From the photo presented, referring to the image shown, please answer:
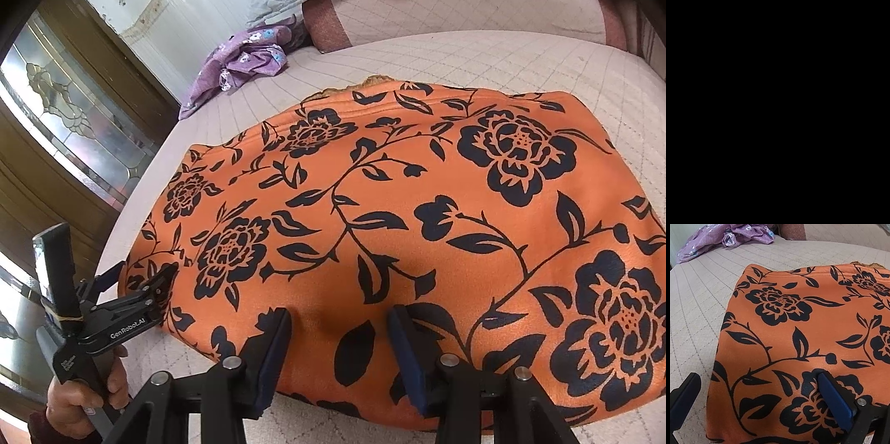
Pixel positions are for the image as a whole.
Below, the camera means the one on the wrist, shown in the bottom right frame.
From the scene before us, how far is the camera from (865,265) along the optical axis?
0.700 ft

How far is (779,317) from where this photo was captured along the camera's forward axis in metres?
0.15

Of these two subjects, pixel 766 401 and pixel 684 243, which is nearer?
pixel 766 401

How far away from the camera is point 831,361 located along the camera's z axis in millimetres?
117

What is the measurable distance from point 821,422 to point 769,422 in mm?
38

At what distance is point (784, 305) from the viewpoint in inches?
6.31

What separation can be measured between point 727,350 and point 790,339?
0.06 meters

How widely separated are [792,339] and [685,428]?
0.490ft

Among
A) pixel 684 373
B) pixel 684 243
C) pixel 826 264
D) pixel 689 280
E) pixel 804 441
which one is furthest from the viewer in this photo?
pixel 684 243

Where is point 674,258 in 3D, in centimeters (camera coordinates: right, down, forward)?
(-79.4, -60.8, 72.3)

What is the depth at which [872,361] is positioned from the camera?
107 mm

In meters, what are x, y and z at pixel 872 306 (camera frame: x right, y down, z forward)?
(0.127, -0.036, 0.153)

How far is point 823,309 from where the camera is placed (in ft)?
0.51

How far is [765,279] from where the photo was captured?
0.20 m

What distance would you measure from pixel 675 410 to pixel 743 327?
3.74 inches

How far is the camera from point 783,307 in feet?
0.52

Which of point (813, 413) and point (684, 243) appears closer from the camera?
point (813, 413)

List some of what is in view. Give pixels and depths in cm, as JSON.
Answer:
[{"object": "crumpled purple garment", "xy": [731, 235], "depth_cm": 36.8}, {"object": "orange cloth", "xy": [821, 336], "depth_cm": 13.4}, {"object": "long pillow", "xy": [837, 228], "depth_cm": 41.1}]
